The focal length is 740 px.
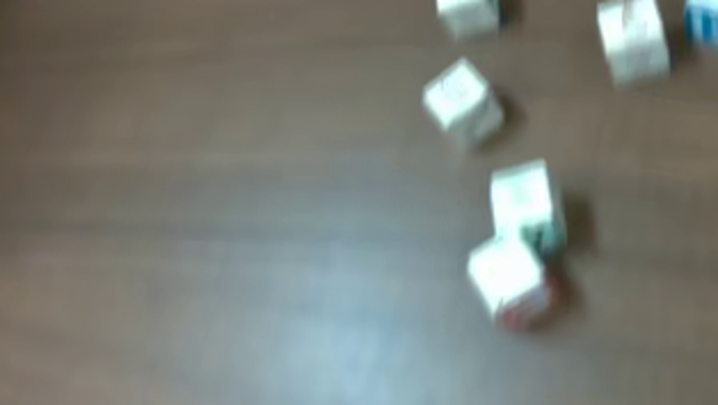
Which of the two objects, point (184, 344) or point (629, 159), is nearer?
point (629, 159)

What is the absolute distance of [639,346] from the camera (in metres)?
0.329

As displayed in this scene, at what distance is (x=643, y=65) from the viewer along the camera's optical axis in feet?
1.258

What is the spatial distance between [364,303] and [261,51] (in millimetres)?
221

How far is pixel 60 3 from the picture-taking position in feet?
2.285

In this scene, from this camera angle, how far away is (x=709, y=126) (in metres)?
0.358

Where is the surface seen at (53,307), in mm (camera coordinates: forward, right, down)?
(528, -203, 71)

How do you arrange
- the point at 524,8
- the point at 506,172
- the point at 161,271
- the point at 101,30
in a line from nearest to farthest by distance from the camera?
1. the point at 506,172
2. the point at 524,8
3. the point at 161,271
4. the point at 101,30

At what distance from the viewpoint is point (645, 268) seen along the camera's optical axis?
1.128ft

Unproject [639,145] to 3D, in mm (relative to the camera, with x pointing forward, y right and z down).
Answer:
(372, 146, -30)

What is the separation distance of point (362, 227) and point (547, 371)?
0.140 metres

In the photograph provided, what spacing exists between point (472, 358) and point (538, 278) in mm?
59

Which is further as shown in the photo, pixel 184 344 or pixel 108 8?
pixel 108 8

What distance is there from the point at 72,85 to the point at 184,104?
5.19 inches

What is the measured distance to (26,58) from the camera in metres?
0.682

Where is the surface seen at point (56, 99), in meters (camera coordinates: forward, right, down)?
(0.635, -0.242, -0.083)

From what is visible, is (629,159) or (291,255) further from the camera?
(291,255)

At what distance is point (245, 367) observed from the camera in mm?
430

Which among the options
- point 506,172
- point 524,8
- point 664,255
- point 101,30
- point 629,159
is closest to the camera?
point 664,255

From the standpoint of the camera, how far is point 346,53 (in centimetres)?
50.2

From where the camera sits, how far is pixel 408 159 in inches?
17.29

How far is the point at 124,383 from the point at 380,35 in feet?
0.889

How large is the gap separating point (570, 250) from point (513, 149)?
7.1 cm
